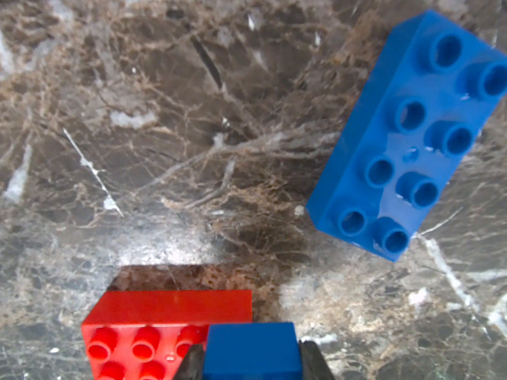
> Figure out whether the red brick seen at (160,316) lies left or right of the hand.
left
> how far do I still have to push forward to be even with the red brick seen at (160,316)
around 1.3 cm
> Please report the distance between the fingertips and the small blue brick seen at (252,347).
around 1.0 cm
